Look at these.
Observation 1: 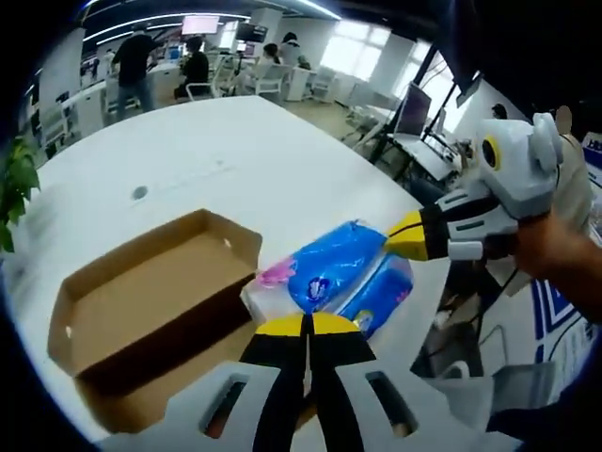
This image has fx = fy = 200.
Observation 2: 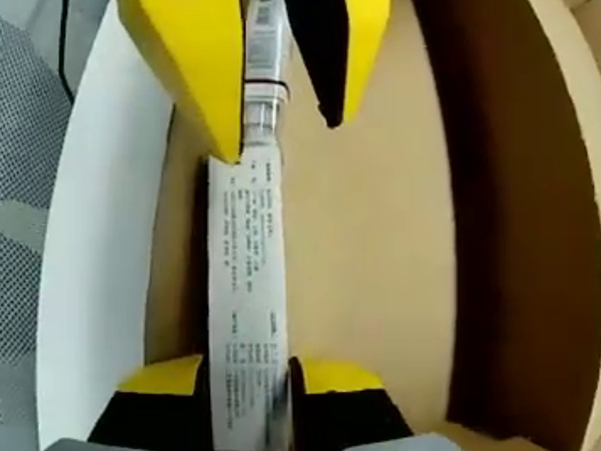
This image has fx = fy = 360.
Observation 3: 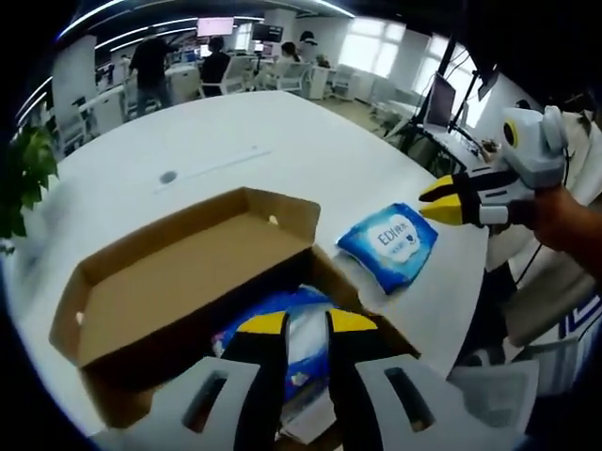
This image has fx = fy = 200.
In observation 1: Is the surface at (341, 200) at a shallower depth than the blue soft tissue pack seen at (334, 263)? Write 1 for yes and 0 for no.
0

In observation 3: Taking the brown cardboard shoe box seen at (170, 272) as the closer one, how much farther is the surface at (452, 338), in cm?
5.1 centimeters, approximately.

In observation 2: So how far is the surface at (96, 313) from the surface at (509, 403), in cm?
22.6 centimeters or so.

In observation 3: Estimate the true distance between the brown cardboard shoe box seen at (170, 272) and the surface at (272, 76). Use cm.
I get 293.5 centimeters.

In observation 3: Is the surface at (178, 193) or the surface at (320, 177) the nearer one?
The surface at (178, 193) is closer.

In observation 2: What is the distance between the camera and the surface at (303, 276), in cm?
The camera is 17.8 centimeters from the surface at (303, 276).

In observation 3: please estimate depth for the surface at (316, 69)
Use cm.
Roughly 299.5 centimeters.

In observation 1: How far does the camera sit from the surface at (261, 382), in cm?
Depth: 4.6 centimeters.

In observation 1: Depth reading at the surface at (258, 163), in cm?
Estimated at 48.4 centimeters.

